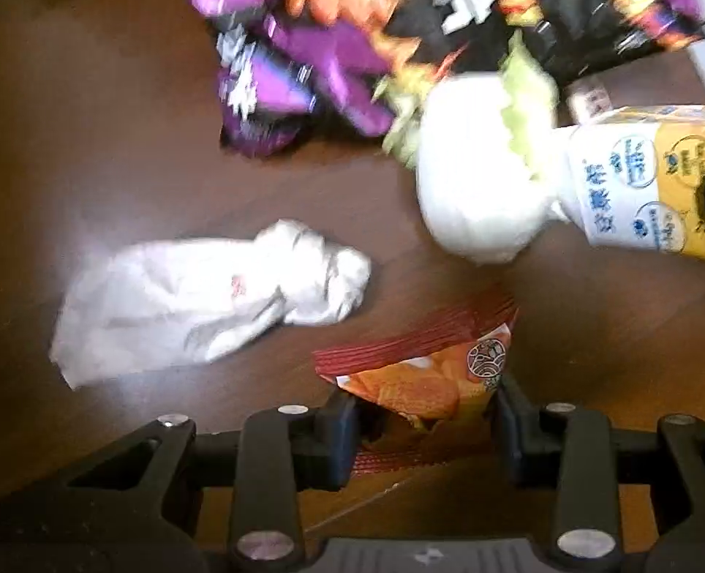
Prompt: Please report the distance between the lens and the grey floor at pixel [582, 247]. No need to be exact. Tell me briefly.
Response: No grey floor in view, so I can't say.

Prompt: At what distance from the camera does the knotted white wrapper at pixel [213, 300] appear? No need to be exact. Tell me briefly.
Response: Close to 22 centimetres.

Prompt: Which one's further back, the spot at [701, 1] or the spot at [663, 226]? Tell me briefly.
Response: The more distant is the spot at [701, 1].

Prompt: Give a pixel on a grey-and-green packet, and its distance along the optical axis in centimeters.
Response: I don't see the grey-and-green packet anywhere in the frame.

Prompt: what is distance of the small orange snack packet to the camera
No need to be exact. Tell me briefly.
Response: About 13 centimetres.

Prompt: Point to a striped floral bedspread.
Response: This photo doesn't show any striped floral bedspread.

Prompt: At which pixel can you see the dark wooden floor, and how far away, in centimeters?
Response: [31, 132], 24 centimetres

